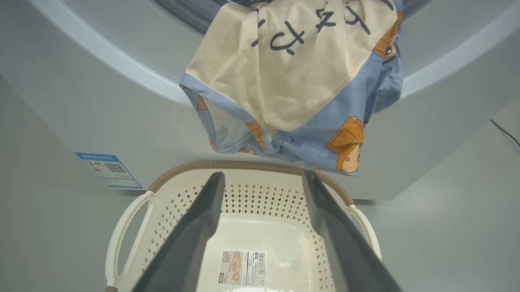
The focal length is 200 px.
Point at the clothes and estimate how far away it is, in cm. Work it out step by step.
Position in the image: (284, 81)
Opposite edges: (180, 86), (401, 87)
Span in the image = √((401 - 180)² + (87 - 86)²) = 221 px
Physical span ≈ 20.0 cm
Depth = focal length · physical span / span in the image = 200 · 20.0 / 221 = 18.1 cm
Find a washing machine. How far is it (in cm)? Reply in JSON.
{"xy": [81, 101], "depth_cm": 22.5}
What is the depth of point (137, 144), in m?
0.280
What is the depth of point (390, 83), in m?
0.166
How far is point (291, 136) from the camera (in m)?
0.201
